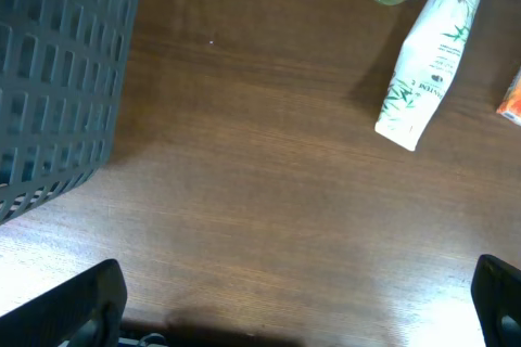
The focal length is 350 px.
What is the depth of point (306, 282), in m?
0.43
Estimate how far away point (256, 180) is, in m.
0.42
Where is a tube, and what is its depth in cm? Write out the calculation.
Pixel: (439, 34)
Edges: (405, 40), (459, 60)
Size in pixels = √((459 − 405)² + (60 − 40)²) = 58 px
True size ≈ 6.3 cm
Distance = focal length × true size / size in pixels = 350 × 6.3 / 58 = 38.0 cm
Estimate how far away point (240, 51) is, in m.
0.41
